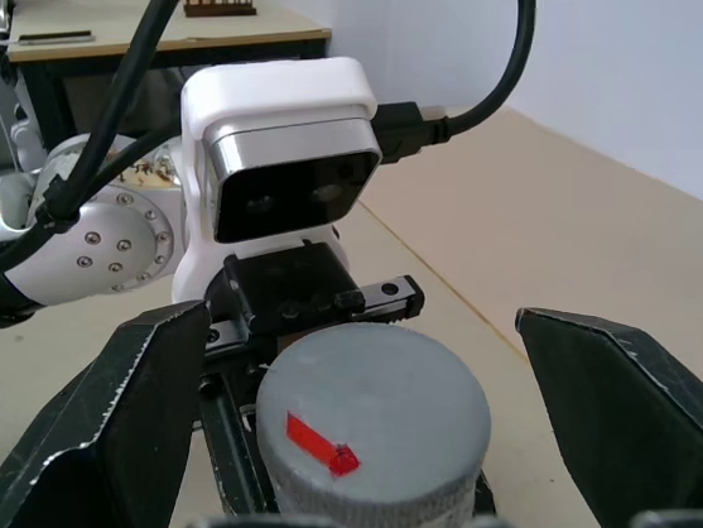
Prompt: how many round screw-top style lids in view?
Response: Just one

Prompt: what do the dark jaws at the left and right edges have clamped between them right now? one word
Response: Nothing

Prompt: how far away is the spot at (268, 404) from the camera in this shot
Spell it out.
Response: four inches

Prompt: Tell me the distance from the viewpoint to the grey lid at pixel (370, 409). Spell it out.
Response: four inches

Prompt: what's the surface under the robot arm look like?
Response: It's a plain beige surface with a thin yellowish-brown line across it.

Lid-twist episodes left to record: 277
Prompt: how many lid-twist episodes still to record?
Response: 277 episodes

Prompt: The spot at (641, 372) — depth? Spell it out.
Response: three inches

Prompt: Tell me the distance from the camera to the spot at (608, 332). Spell it out.
Response: three inches

